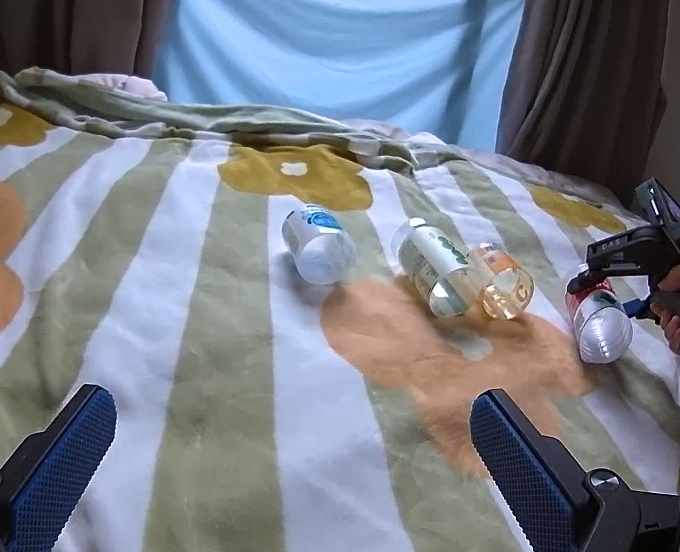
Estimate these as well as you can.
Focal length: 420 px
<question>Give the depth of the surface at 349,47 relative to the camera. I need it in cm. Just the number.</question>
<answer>109.9</answer>
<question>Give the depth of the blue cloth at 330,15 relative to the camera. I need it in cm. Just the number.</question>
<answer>103.8</answer>
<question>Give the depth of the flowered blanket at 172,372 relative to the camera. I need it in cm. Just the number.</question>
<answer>27.6</answer>
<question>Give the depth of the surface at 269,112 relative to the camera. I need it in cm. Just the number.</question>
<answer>77.8</answer>
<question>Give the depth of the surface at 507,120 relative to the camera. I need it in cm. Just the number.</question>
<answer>118.1</answer>
